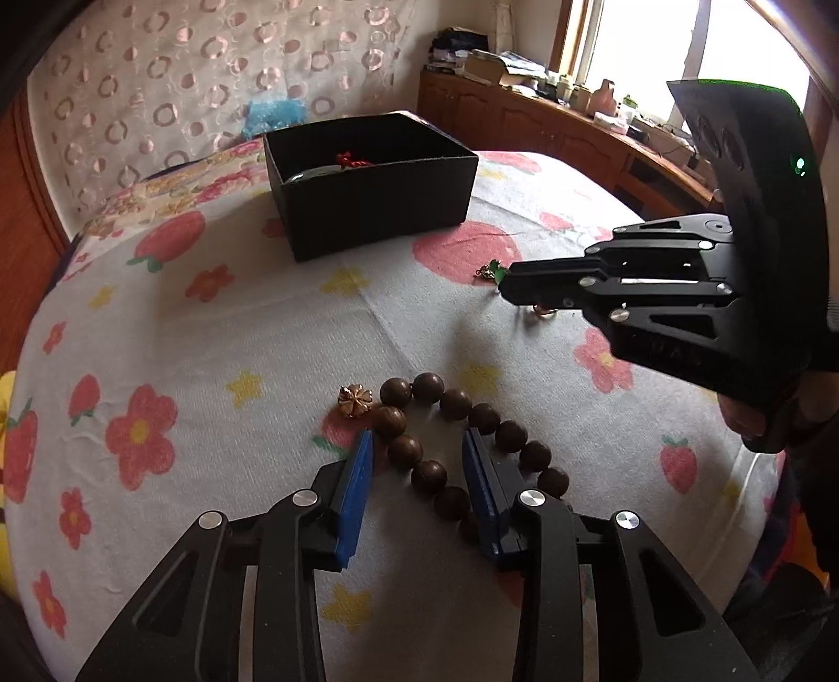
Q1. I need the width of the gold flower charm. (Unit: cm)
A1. 1.5 centimeters

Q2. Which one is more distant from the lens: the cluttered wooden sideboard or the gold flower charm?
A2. The cluttered wooden sideboard

